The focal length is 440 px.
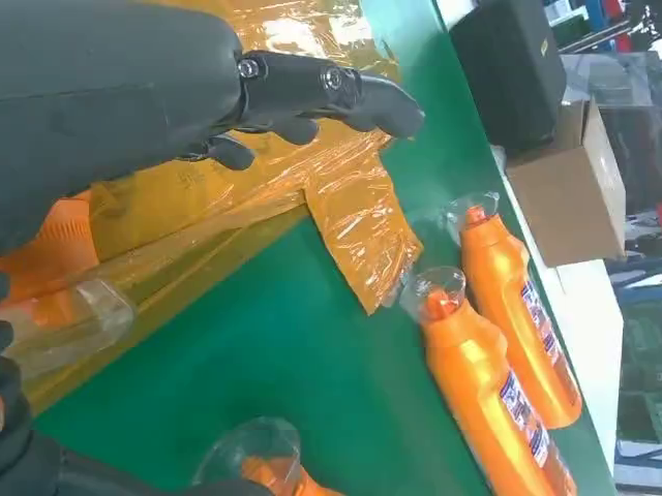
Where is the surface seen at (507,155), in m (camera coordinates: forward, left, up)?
(0.777, -0.307, 0.162)

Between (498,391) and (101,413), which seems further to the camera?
(498,391)

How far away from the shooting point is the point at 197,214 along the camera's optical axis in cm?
27.4

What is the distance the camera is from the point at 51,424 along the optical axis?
19.6 centimetres

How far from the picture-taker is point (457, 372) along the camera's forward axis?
403 mm

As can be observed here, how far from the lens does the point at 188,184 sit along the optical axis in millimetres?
273

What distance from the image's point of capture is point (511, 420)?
400mm

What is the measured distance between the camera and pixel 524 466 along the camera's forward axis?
1.313 feet

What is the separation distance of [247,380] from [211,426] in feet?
0.119

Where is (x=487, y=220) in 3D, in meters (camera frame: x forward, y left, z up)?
(0.512, -0.180, 0.031)

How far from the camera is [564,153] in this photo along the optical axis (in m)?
0.709

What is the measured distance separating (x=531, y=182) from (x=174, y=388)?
2.278ft

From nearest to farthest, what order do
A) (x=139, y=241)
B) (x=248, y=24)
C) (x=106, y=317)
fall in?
(x=106, y=317)
(x=139, y=241)
(x=248, y=24)

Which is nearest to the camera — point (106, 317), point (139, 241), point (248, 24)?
point (106, 317)

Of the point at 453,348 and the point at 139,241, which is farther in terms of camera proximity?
the point at 453,348

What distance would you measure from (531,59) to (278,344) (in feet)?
1.953

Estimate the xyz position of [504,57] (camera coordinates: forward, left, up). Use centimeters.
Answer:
(66.7, -26.0, 28.7)

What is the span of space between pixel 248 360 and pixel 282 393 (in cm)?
3.7

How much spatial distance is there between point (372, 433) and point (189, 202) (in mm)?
235

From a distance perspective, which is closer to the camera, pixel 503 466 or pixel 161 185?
pixel 161 185

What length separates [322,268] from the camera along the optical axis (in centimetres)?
36.0

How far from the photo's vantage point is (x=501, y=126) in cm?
72.2

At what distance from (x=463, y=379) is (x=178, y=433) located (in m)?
0.260
